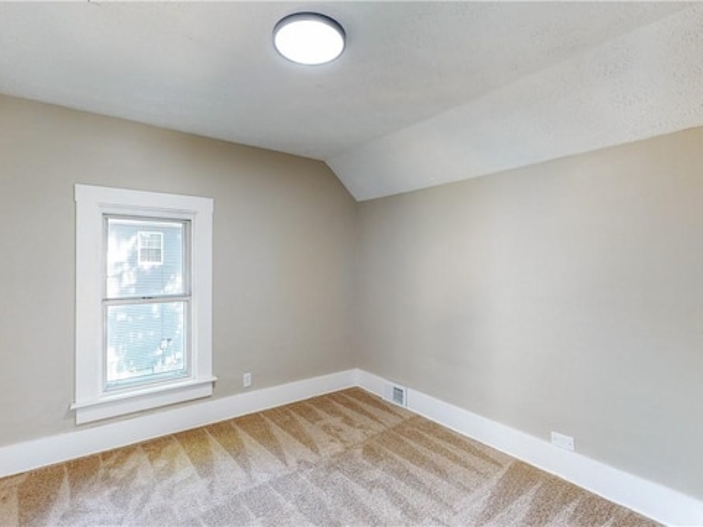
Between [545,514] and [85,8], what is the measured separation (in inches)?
130

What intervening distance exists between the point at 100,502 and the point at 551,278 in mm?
3072

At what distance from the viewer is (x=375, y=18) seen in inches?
60.7

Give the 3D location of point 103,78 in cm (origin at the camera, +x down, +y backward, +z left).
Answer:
(-105, -193, 142)

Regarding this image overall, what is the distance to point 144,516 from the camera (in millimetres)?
1864

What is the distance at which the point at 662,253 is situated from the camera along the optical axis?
209 cm

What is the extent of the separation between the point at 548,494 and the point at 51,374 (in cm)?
322

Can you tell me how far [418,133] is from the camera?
9.22ft

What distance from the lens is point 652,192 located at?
6.98ft

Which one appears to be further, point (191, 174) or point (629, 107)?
point (191, 174)

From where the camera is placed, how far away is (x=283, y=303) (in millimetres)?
3402

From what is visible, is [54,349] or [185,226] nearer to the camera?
[54,349]

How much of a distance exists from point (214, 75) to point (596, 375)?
9.34ft

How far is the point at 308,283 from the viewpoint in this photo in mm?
3585

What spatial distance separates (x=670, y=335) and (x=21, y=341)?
150 inches

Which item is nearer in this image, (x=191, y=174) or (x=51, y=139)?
(x=51, y=139)

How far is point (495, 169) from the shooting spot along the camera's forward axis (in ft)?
9.08

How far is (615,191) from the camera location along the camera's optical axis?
2256 millimetres

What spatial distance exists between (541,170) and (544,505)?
6.70ft

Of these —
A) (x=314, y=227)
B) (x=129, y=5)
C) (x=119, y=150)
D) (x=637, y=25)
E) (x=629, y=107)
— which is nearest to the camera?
(x=129, y=5)

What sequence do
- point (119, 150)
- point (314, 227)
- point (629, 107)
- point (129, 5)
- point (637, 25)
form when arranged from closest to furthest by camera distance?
1. point (129, 5)
2. point (637, 25)
3. point (629, 107)
4. point (119, 150)
5. point (314, 227)

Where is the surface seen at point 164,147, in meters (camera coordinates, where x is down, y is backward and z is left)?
(-0.91, -2.69, 1.46)

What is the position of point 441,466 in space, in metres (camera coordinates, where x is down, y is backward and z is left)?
(1.35, -2.47, -0.58)
